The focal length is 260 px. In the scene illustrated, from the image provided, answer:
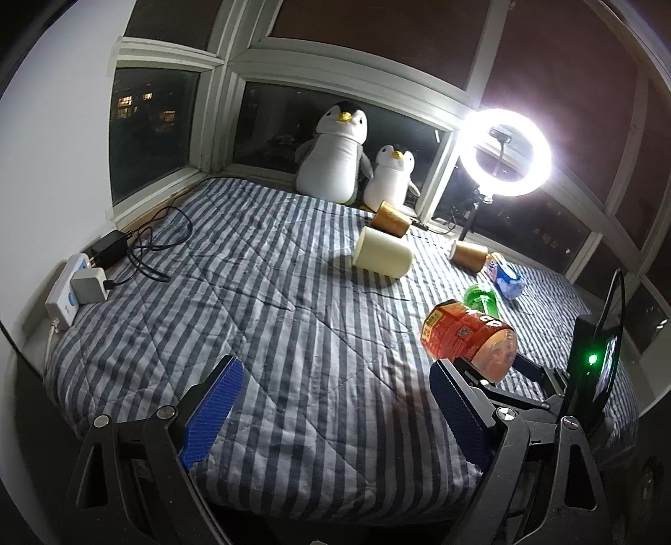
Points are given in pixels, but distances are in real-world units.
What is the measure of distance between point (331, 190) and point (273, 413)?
571 millimetres

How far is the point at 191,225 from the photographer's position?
1.400ft

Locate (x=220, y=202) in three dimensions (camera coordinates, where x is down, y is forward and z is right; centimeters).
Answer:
(-19.5, 53.6, -27.0)

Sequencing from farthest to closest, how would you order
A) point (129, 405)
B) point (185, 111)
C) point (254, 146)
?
point (254, 146), point (185, 111), point (129, 405)

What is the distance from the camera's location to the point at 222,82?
0.528 meters

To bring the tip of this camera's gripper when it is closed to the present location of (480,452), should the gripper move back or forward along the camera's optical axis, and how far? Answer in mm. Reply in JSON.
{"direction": "back", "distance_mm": 69}

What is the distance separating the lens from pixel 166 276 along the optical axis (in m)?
0.325

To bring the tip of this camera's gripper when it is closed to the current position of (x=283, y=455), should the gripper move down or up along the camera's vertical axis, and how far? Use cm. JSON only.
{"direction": "down", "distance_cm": 12.6}

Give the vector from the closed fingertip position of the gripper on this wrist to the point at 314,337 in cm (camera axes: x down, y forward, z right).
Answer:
(3.0, 19.0, -2.8)

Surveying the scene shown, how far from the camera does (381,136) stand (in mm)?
686

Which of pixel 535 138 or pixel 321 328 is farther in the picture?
pixel 535 138

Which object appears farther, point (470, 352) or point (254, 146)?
point (254, 146)

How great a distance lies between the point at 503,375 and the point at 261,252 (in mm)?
401

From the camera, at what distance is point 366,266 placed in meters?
0.457

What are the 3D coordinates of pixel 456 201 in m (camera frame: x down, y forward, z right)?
(-0.283, 0.768, 0.399)

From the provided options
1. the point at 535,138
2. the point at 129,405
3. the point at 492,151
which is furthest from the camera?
the point at 492,151

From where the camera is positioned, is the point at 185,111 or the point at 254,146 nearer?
the point at 185,111

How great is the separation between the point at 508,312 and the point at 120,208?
91.5 centimetres

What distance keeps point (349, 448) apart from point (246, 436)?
0.102 m

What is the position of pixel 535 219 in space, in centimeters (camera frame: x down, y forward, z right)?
(-27.1, 79.7, 81.0)

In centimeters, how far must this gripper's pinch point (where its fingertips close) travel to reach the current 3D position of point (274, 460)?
15.6

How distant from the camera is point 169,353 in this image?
0.244 meters

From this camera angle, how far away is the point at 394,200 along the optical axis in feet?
2.286

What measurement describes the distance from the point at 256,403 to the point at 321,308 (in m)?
0.169

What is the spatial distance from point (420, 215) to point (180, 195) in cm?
72.7

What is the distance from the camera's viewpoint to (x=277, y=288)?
374 mm

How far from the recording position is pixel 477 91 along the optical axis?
0.514 metres
